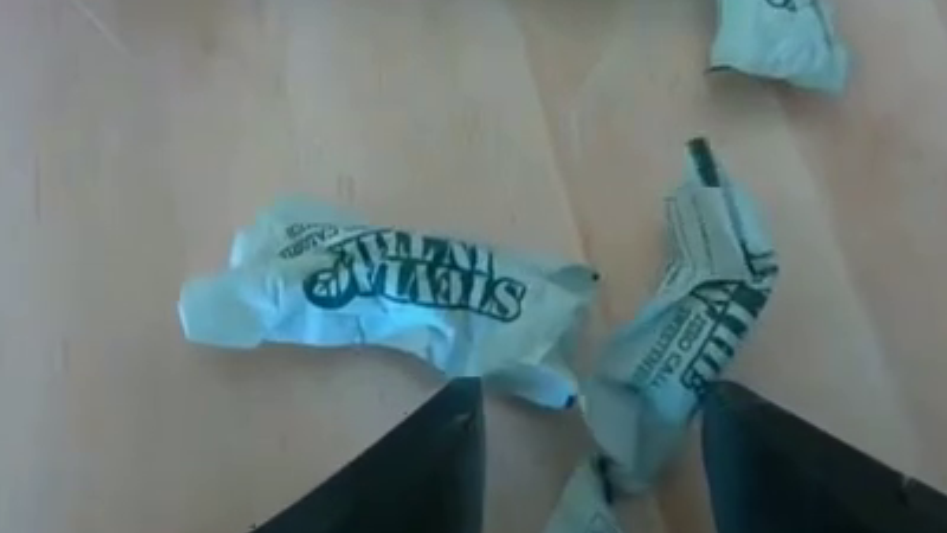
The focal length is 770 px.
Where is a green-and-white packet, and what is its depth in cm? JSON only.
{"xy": [335, 283], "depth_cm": 10.5}
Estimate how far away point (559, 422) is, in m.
0.12
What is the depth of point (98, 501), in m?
0.10
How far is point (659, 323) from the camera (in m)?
0.11
